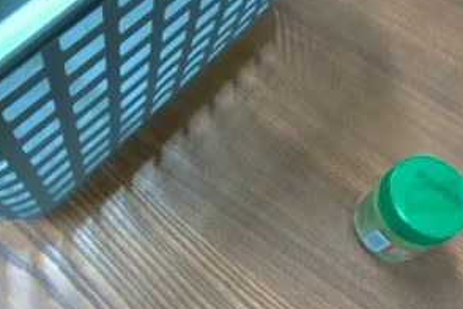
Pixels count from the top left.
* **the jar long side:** 95 mm
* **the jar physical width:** 62 mm
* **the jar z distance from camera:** 374 mm
